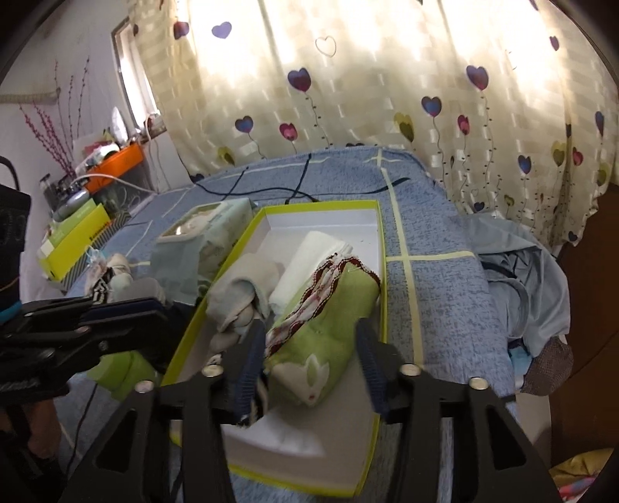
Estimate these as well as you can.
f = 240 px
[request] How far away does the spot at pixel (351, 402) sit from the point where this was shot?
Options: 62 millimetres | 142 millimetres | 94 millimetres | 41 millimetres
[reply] 142 millimetres
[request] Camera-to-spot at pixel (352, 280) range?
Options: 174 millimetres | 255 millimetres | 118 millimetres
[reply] 174 millimetres
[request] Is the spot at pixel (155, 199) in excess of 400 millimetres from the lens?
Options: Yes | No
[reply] Yes
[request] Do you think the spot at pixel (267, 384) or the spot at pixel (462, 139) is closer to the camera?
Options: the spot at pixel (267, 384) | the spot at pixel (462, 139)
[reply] the spot at pixel (267, 384)
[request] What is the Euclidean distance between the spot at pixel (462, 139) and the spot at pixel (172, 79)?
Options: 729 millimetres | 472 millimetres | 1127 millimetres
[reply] 729 millimetres
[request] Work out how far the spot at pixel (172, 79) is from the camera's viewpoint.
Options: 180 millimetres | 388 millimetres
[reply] 388 millimetres
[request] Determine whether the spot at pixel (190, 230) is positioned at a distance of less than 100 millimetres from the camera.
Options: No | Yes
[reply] No
